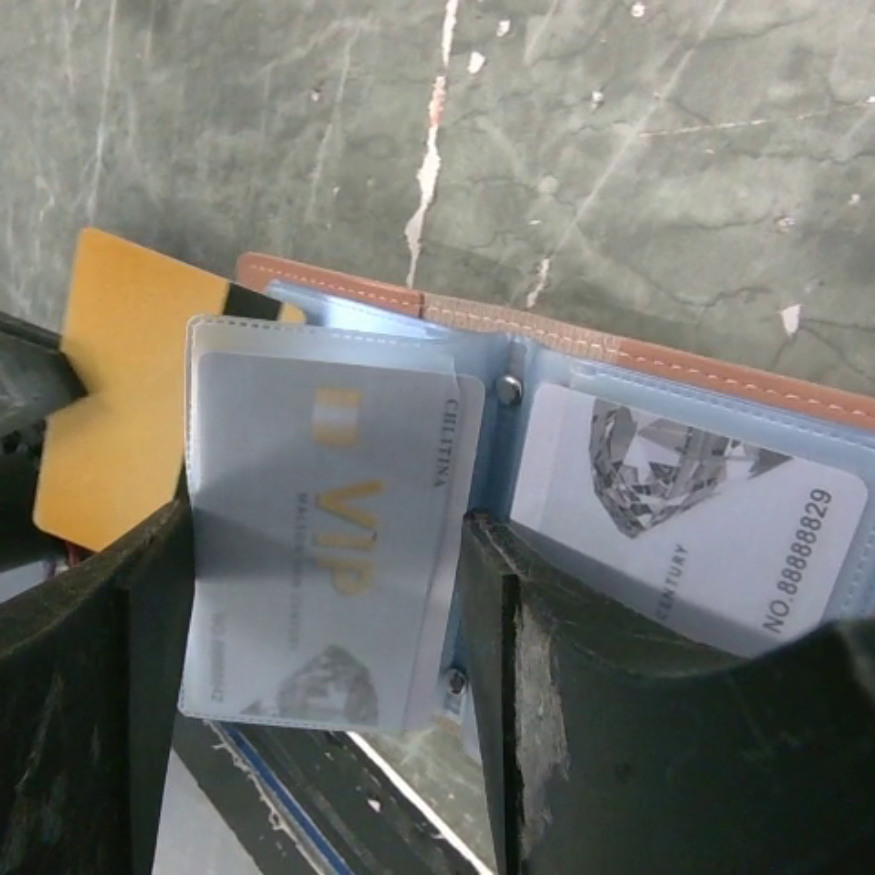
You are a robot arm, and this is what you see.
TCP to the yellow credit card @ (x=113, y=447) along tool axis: 2.6 cm
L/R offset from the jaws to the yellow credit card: left 5.7 cm
